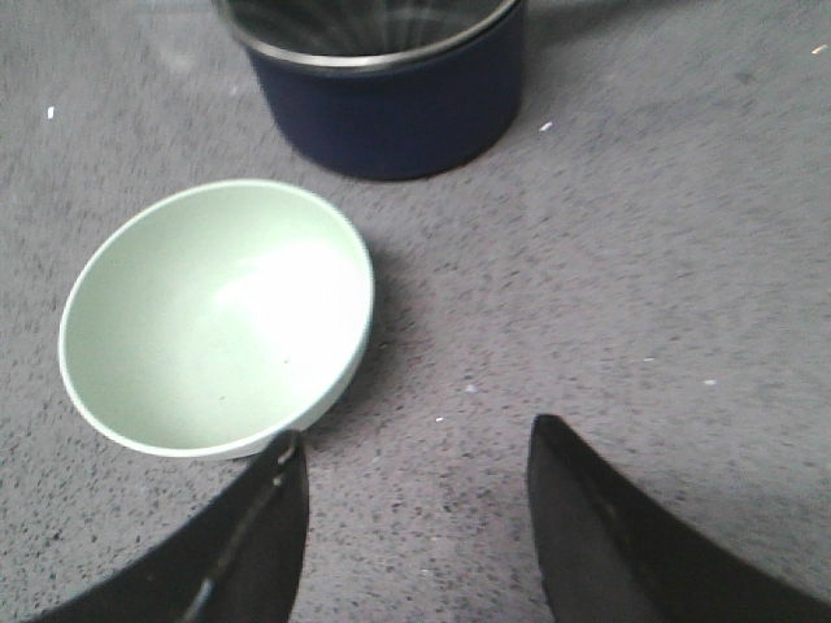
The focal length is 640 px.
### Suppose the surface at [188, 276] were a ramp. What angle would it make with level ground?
approximately 60°

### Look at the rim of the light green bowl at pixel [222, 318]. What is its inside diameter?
approximately 131 mm

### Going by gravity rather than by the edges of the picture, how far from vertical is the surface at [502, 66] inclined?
approximately 1°

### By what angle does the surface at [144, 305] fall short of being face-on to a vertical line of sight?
approximately 64°

